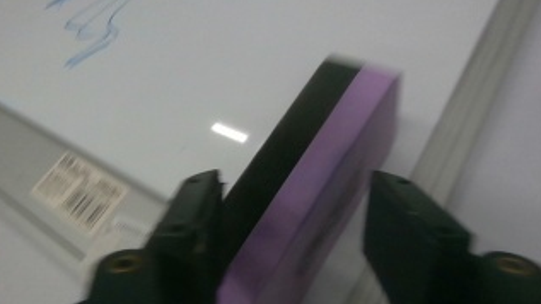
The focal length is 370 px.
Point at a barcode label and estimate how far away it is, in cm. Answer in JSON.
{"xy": [75, 188], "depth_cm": 20.7}
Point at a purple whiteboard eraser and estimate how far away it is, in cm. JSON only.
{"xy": [299, 188], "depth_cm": 12.2}
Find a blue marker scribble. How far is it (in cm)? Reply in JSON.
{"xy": [91, 23], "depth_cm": 28.2}
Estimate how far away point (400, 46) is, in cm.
20.0
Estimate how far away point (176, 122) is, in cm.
21.5
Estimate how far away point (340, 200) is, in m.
0.140
